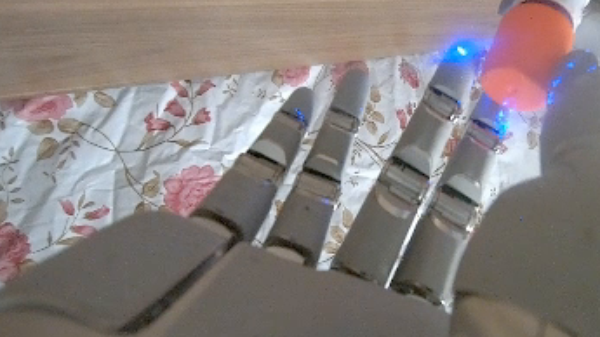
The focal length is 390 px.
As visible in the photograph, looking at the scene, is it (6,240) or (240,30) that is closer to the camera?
(240,30)

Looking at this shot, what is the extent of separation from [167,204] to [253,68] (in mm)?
189

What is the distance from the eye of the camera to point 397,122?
1.872ft

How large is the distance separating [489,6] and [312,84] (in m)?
0.26

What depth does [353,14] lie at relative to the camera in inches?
17.44

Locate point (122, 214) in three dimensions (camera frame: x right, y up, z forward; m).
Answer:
(-0.197, -0.050, 0.502)

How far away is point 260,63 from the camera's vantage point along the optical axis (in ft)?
1.72

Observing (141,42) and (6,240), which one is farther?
(6,240)

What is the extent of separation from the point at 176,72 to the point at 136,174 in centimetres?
12.2

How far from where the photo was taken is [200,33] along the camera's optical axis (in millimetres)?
425

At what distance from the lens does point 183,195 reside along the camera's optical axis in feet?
1.69

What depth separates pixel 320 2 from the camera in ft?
1.32

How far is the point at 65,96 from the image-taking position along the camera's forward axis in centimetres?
50.7

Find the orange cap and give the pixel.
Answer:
[524, 51]

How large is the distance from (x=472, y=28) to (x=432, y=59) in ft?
0.26

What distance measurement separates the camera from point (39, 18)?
14.01 inches

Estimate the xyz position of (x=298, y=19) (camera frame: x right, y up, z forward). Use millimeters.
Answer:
(2, 147, 432)
